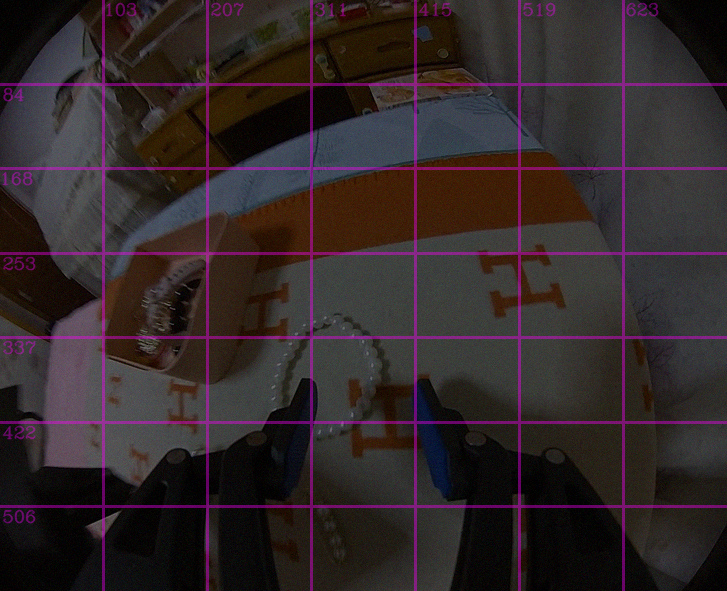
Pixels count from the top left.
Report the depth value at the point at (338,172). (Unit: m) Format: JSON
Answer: {"estimate_m": 0.230}
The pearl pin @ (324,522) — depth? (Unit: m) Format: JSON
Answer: {"estimate_m": 0.126}
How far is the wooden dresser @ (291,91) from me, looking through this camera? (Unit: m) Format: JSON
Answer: {"estimate_m": 0.610}
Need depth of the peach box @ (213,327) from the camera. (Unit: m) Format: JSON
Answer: {"estimate_m": 0.167}
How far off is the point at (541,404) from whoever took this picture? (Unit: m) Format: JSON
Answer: {"estimate_m": 0.117}
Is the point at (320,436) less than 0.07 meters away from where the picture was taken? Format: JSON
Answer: {"estimate": false}
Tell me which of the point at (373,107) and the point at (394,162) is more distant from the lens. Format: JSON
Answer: {"estimate": "point at (373,107)"}
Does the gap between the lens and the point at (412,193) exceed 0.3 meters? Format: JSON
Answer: {"estimate": false}
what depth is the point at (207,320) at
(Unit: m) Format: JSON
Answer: {"estimate_m": 0.162}
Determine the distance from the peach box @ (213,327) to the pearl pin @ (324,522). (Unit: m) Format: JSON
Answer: {"estimate_m": 0.141}
